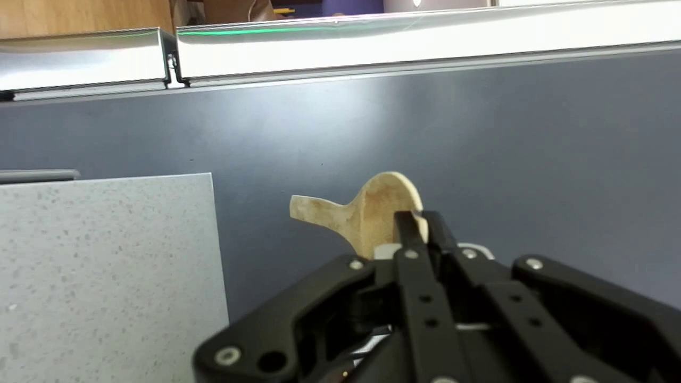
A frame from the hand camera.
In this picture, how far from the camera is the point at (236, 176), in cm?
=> 53.8
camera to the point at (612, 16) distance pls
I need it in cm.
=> 57.7
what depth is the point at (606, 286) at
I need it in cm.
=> 10.9
